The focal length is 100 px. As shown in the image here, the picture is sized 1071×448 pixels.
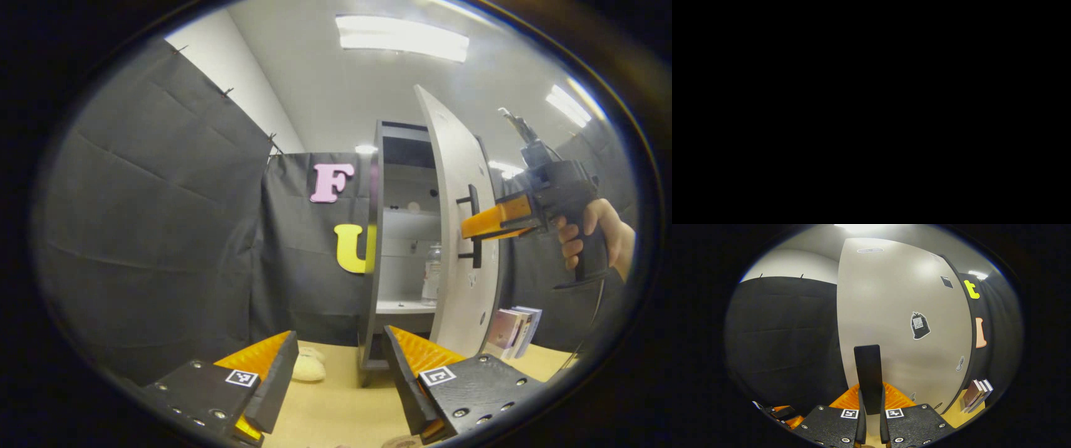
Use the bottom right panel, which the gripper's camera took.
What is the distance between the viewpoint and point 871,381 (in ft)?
0.39

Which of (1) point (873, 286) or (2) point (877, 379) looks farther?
(1) point (873, 286)

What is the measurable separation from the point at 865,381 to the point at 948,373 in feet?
0.51

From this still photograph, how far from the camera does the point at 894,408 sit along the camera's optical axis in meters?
0.07

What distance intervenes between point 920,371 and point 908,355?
0.04 m

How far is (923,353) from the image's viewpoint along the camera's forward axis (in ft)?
0.53

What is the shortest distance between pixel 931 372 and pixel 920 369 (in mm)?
24

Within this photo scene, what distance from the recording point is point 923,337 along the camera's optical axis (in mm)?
160

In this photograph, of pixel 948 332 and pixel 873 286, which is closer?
pixel 948 332

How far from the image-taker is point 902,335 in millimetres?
176

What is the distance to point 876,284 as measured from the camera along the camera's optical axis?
0.20 meters

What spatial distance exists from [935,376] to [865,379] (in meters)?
0.14

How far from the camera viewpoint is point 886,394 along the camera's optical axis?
0.10 metres

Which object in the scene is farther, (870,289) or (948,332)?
(870,289)

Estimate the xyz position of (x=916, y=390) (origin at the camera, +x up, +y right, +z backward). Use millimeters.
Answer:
(-122, 92, -165)

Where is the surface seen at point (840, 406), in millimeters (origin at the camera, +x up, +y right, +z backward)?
(-75, -31, -71)

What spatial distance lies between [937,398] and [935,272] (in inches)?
11.92

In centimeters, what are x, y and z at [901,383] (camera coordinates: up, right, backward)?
(-10.4, 6.1, -17.9)

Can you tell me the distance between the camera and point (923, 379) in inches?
6.31

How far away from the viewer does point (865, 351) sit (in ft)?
0.40

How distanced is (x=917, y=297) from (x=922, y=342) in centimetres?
9.5
